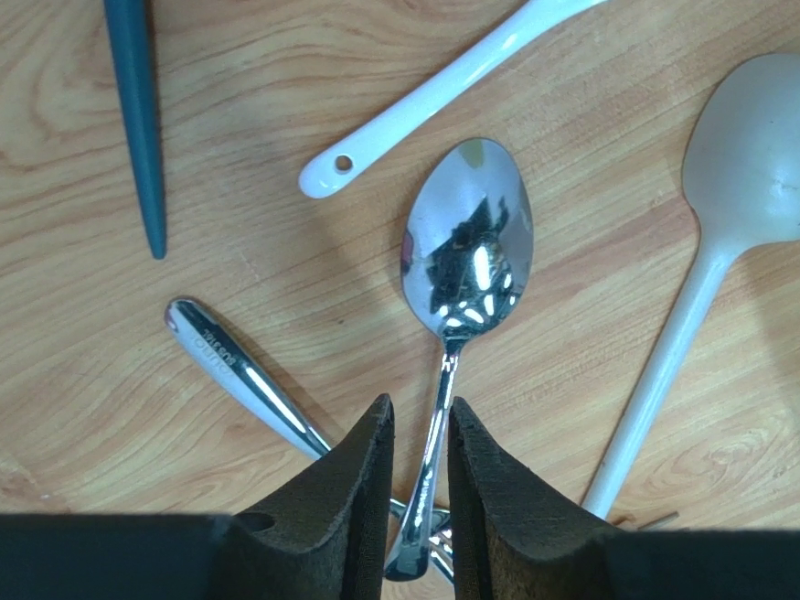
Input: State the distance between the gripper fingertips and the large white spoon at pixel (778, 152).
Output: 11 centimetres.
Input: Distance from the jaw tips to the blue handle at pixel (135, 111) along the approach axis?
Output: 5 centimetres.
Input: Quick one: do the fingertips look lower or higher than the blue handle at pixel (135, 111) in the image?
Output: In the image, the fingertips appear lower than the blue handle at pixel (135, 111).
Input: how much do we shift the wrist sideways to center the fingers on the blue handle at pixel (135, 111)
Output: Left: 7 centimetres.
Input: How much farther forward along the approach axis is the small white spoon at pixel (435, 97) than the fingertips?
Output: 6 centimetres.
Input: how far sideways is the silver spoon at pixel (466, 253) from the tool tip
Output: Right: 1 centimetre.
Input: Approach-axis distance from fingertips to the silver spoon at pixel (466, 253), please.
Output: 3 centimetres.
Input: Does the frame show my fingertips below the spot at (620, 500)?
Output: No.
